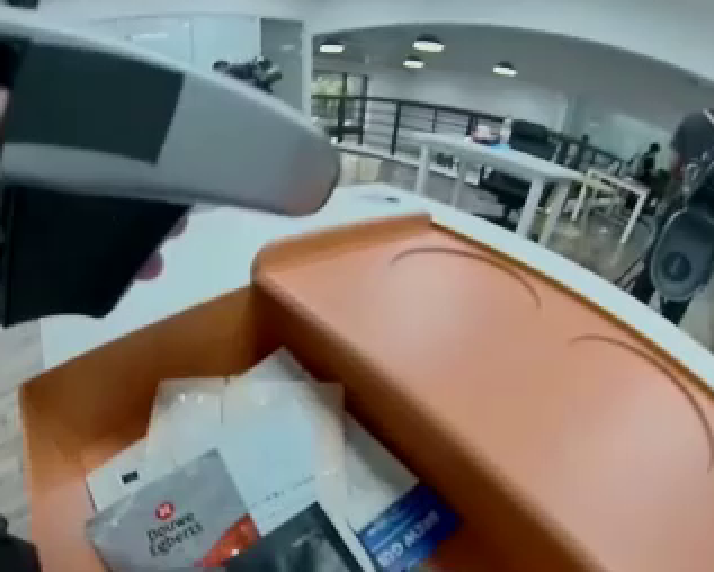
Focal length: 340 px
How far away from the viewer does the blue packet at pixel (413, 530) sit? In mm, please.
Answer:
104 mm
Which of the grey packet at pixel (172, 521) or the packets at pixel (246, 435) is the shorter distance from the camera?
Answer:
the grey packet
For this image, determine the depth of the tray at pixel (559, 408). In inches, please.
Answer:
4.2 in
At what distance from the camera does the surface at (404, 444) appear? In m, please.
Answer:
0.116 m
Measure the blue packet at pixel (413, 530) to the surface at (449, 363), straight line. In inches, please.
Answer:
2.5 in
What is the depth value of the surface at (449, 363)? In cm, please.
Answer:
12.0 cm
